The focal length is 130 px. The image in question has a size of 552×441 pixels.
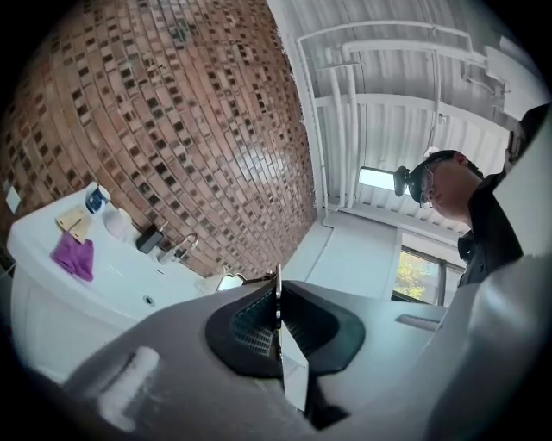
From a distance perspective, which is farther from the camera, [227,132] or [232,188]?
[232,188]

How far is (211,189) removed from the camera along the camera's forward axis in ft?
2.401

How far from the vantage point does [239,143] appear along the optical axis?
0.772m

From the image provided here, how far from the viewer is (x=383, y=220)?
1.716 m

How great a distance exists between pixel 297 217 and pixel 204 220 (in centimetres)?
114.4

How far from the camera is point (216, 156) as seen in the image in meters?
0.691

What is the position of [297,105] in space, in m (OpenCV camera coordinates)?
(0.206, -1.120, 1.065)

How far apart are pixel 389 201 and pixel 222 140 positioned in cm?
229.5

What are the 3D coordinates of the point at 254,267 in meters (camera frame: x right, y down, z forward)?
(-0.238, 0.516, 1.267)

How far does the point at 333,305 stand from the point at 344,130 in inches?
66.71

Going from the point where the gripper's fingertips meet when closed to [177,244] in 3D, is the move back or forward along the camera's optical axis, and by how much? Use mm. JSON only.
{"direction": "forward", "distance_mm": 484}

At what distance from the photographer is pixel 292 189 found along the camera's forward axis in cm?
140.8

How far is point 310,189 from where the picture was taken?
1.753m

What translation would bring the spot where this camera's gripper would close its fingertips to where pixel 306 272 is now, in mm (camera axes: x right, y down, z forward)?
(381, 692, 1530)

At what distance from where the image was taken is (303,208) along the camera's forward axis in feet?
5.644

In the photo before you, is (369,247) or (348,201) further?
(348,201)

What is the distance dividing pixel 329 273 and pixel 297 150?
1529 millimetres

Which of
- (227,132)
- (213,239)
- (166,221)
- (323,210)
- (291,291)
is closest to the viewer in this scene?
(291,291)

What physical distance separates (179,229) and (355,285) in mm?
1822

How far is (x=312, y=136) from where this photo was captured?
4.407ft

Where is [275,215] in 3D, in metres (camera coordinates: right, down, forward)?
(-0.019, -0.012, 1.297)

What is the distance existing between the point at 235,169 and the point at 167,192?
0.437 meters

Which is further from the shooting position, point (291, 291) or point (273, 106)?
point (273, 106)

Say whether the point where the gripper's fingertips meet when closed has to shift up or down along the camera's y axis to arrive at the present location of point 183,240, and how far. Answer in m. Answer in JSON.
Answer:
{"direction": "down", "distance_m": 0.079}

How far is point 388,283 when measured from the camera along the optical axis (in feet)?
3.895

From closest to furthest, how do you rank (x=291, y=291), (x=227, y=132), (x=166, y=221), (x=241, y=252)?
(x=291, y=291) < (x=166, y=221) < (x=227, y=132) < (x=241, y=252)

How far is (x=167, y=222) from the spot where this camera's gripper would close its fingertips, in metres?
0.760
